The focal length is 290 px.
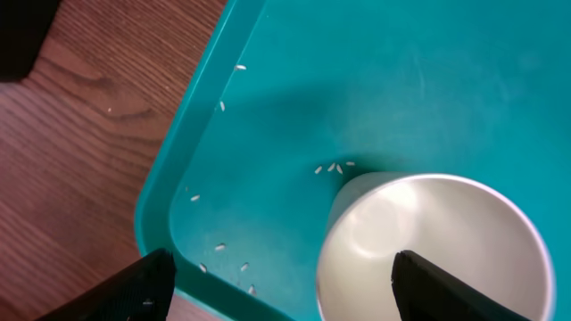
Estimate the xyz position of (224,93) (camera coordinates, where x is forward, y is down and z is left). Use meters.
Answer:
(0.183, -0.042, 0.037)

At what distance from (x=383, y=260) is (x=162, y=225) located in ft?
0.465

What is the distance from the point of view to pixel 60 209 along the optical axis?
204 mm

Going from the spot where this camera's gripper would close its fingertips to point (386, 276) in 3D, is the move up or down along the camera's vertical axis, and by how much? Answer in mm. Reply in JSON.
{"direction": "down", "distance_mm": 34}

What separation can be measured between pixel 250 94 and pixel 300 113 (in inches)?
1.32

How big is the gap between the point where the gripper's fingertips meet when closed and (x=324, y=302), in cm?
2.2

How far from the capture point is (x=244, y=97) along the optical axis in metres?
0.182

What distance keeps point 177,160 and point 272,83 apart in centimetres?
7.7

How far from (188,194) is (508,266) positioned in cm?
16.8

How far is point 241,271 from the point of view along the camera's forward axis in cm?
19.0

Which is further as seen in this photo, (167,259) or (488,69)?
(488,69)

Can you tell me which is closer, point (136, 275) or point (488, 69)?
point (136, 275)

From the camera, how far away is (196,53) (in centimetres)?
18.6

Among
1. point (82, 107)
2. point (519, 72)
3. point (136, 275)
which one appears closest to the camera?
point (136, 275)

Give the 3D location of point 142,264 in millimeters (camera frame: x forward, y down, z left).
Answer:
(78, 29, 38)

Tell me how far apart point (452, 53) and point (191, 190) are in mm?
180

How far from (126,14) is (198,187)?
0.403ft

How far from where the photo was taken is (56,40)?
7.63 inches

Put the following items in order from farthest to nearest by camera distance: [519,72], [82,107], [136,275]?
[82,107] > [519,72] > [136,275]

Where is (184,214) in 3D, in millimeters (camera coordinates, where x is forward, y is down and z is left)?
(191, 36, 65)

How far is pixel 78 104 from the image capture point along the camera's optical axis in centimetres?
19.6

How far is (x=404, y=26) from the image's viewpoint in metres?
0.170

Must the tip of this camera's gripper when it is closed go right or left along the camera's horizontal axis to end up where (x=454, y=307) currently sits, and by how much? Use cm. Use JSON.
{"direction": "right", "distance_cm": 3.8}

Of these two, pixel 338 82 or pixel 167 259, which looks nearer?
pixel 167 259

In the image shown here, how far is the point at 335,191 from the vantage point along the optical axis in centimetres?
18.1

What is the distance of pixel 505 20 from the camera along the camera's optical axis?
6.46 inches

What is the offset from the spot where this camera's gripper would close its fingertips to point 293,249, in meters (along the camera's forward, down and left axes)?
(0.091, 0.023, -0.007)
